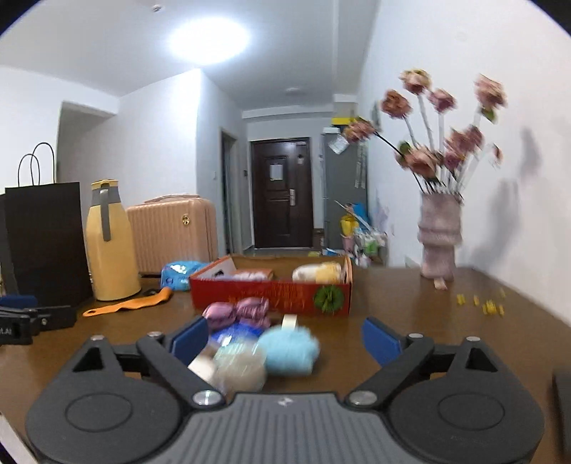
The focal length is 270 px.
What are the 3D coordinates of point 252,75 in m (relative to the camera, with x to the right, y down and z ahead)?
(-0.476, -2.489, 2.990)

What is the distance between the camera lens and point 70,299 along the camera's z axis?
0.521 m

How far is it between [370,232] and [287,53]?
2.292 metres

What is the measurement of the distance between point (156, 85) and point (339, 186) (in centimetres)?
279.3

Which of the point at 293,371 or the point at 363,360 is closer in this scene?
the point at 293,371

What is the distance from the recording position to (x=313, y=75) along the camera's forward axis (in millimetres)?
3033

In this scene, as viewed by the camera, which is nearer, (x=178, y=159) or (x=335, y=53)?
(x=335, y=53)

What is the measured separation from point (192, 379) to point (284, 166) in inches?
201.69

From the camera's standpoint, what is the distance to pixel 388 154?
6.374 feet

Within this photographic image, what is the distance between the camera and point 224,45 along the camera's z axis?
2.126m

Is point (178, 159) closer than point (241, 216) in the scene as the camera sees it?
Yes

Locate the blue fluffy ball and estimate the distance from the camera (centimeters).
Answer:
[289,352], 31.3 centimeters

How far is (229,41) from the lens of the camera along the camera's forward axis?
2.068 meters

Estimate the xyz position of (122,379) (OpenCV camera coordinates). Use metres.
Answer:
(-0.044, 0.032, 0.055)

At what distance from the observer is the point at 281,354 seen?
310 millimetres

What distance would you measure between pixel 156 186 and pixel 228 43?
1.904 m

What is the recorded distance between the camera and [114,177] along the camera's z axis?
2970 millimetres

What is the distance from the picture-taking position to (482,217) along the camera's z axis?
691 mm
